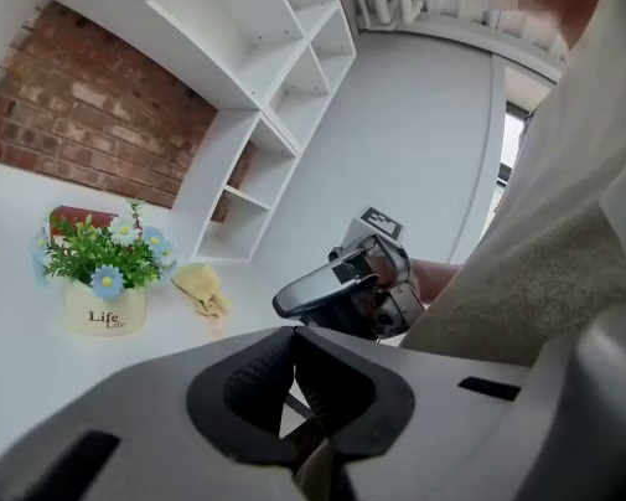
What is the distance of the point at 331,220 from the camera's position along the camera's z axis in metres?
1.003

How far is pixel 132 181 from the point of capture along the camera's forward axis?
456 mm

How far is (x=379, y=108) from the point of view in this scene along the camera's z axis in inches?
36.40

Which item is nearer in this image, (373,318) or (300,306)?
(300,306)

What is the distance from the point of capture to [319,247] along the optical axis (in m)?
1.024

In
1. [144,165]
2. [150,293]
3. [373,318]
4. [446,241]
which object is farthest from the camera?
[446,241]

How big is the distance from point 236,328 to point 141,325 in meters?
0.186

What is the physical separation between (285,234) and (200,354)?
3.397 ft

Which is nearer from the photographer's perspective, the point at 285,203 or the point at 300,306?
the point at 300,306

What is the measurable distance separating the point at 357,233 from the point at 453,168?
0.969 m

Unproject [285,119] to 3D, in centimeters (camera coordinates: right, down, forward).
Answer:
(-11.5, -60.4, 73.9)

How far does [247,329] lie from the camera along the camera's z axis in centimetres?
38.2

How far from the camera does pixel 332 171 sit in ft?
3.301

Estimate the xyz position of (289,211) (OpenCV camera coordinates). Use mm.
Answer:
(-138, -232, 1083)

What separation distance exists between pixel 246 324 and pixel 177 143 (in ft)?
2.263

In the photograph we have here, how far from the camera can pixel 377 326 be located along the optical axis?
21.3cm

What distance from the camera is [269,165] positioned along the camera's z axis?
2.460 feet

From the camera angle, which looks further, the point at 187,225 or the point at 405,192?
the point at 405,192

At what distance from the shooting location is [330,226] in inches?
39.60

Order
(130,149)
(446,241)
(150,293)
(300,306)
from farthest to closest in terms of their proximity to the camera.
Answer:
(446,241) → (130,149) → (150,293) → (300,306)

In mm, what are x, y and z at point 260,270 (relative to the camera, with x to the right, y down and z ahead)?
(-219, 89, 770)

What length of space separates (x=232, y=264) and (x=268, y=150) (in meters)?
0.527

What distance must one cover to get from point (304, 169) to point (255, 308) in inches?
34.48
